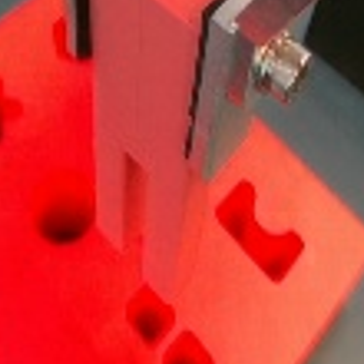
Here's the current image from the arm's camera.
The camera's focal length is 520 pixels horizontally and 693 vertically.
<question>how about the spot at column 51, row 8, is it farther than 20 cm from the camera</question>
<answer>Yes</answer>
<question>The spot at column 117, row 309 vs the spot at column 5, row 97: is the first one farther from the camera?</question>
<answer>No</answer>
<question>Please give distance of the spot at column 137, row 44 from the spot at column 5, row 97. Measure in cm. No need to be exact. Digits only.</question>
<answer>18</answer>
<question>The spot at column 137, row 44 and the spot at column 97, row 213: which one is nearer to the camera?</question>
<answer>spot at column 137, row 44</answer>
